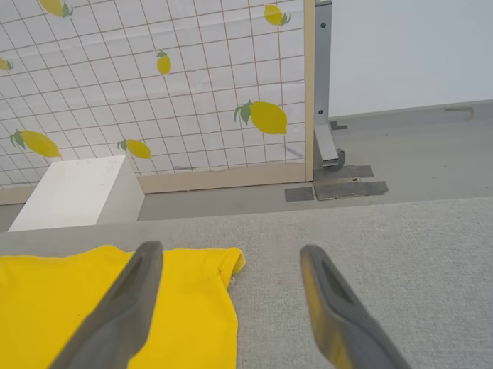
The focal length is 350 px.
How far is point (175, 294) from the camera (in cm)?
31.2
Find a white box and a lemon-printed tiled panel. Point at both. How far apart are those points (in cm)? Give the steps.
White box: at (77, 195), depth: about 81.6 cm
Lemon-printed tiled panel: at (49, 73), depth: about 75.4 cm
Gap in the image plane: about 26.5 cm
Depth gap = 81.6 - 75.4 = 6.2 cm
Total distance = sqrt(gap in the image plane^2 + depth gap^2) = sqrt(26.5^2 + 6.2^2) = 27.2 cm
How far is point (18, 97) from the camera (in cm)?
80.1
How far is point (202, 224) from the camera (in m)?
0.381
